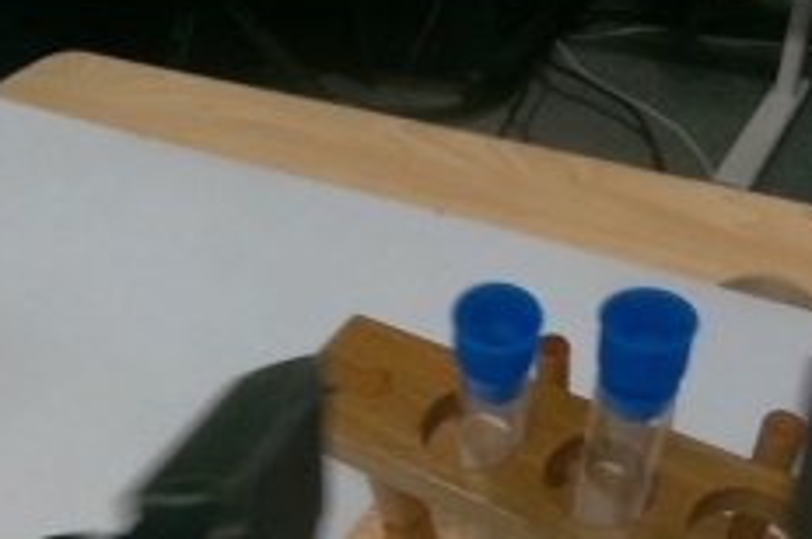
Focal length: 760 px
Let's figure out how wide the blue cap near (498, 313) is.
~14 mm.
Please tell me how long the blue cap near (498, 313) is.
~22 mm.
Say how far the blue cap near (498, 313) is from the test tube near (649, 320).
~26 mm.
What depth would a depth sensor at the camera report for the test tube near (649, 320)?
~128 mm.
